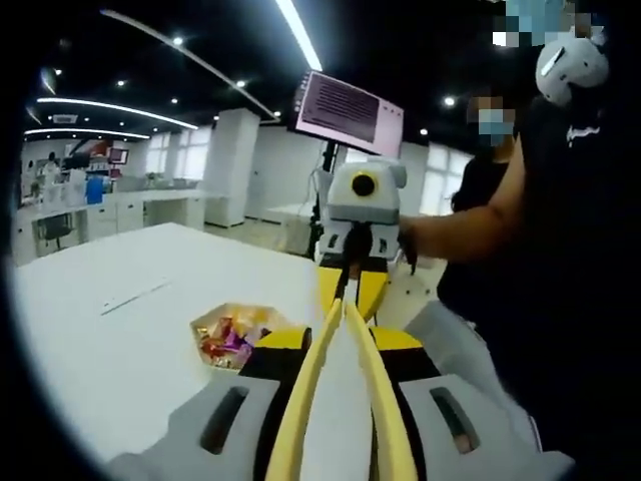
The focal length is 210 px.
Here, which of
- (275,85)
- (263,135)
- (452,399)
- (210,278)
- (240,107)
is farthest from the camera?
(263,135)

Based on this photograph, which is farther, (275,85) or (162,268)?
(275,85)

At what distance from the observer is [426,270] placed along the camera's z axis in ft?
11.581

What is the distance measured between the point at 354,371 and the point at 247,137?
4713 mm

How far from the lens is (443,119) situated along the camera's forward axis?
10.771 feet

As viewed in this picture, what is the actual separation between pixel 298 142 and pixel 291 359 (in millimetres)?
5038

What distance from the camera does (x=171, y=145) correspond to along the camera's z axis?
418.2cm

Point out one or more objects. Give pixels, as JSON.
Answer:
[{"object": "white table", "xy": [110, 332]}]

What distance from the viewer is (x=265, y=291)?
57.2 centimetres

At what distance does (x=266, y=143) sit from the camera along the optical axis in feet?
14.976

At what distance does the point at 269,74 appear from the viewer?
2.551 metres

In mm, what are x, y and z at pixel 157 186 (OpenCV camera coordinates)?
(-3906, -1109, 3300)

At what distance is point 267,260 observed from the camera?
0.809m

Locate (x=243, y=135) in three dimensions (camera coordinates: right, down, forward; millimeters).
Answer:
(-1938, -2135, 3775)

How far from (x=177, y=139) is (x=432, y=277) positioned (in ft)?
22.691

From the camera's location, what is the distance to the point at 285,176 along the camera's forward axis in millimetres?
4625

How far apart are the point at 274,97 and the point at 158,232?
3742 millimetres

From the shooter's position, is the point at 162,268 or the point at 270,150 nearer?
the point at 162,268
